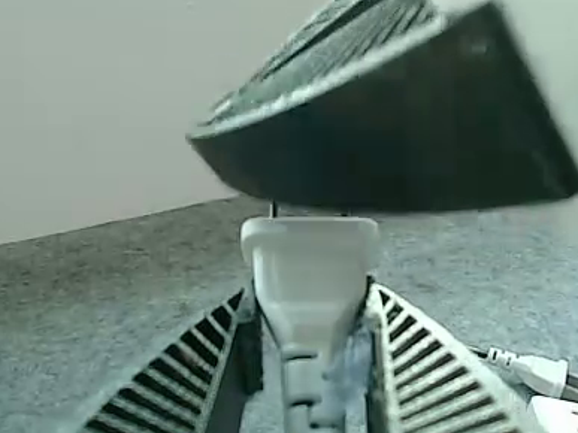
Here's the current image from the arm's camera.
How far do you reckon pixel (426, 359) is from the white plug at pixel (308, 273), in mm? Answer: About 30 mm, straight-line.
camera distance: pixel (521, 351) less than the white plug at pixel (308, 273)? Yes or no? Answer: no
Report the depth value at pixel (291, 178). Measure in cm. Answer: It's 9.0 cm away.
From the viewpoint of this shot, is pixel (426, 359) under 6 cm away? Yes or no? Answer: no
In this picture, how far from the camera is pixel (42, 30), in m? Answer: Pixel (42, 30) sits about 0.424 m away.
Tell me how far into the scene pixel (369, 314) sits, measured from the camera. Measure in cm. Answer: The camera is 12.1 cm from pixel (369, 314).
